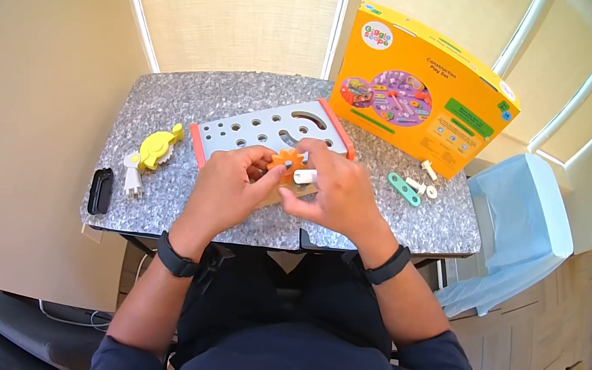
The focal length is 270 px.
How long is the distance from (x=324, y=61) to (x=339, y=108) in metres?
0.60

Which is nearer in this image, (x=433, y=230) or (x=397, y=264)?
(x=397, y=264)

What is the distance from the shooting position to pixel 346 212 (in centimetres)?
31.4

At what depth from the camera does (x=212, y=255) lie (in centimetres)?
31.0

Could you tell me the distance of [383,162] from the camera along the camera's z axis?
622 millimetres

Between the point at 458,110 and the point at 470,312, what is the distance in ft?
3.79

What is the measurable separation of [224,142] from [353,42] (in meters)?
0.34

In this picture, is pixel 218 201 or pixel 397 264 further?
pixel 397 264

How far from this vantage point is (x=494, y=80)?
0.39 m

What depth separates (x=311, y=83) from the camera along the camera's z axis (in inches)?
28.13

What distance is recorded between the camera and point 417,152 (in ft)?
2.08

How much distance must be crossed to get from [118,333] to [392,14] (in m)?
0.71

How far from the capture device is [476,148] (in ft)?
1.71

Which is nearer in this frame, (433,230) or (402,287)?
(402,287)

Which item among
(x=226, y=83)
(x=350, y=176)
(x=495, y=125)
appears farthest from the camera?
(x=226, y=83)

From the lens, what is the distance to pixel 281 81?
2.290ft

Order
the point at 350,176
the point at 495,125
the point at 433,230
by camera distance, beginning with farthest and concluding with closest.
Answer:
the point at 433,230, the point at 495,125, the point at 350,176

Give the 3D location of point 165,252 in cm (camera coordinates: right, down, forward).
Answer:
(-14.8, 7.6, 26.7)

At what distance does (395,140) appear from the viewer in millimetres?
640

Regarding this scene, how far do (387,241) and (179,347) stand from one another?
0.43m

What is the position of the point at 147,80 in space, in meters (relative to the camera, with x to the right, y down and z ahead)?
(-0.422, -0.320, 0.644)

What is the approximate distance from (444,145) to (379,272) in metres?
0.40

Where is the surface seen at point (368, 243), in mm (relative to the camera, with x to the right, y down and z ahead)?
(94, 73, 326)
